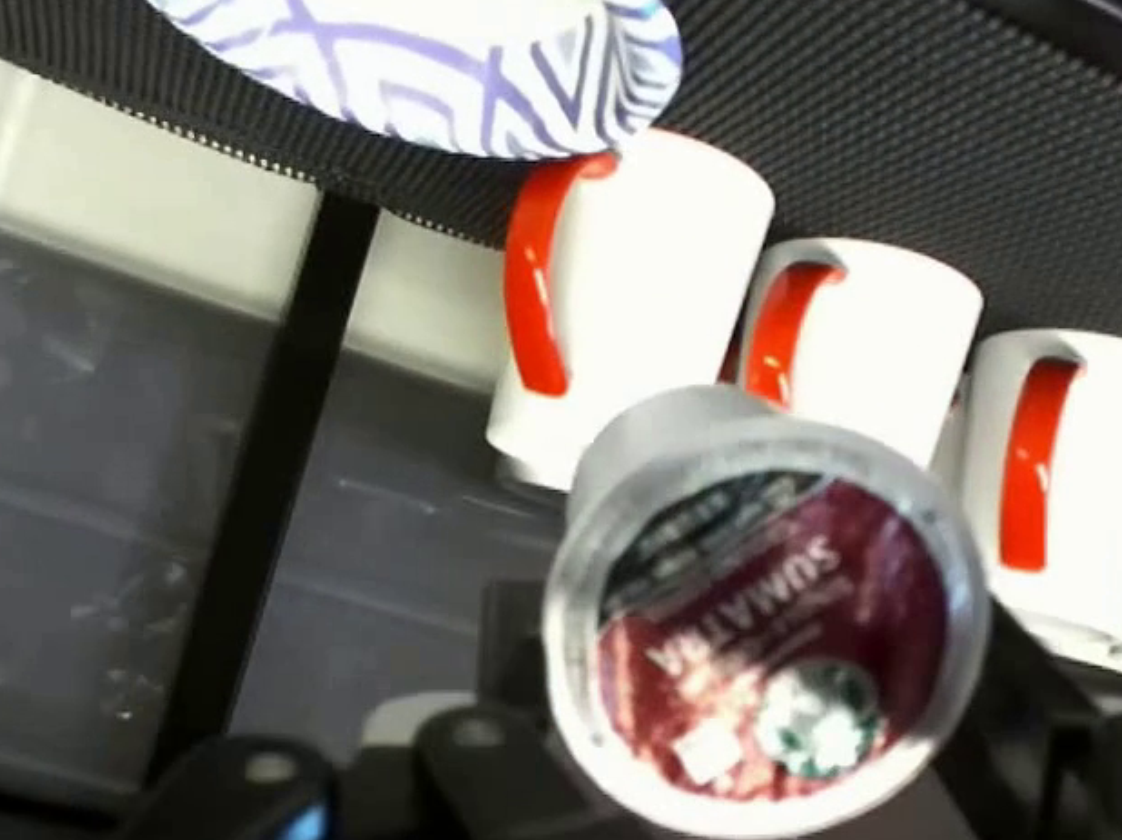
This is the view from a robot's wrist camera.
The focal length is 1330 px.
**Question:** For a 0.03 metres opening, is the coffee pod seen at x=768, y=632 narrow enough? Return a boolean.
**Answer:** False

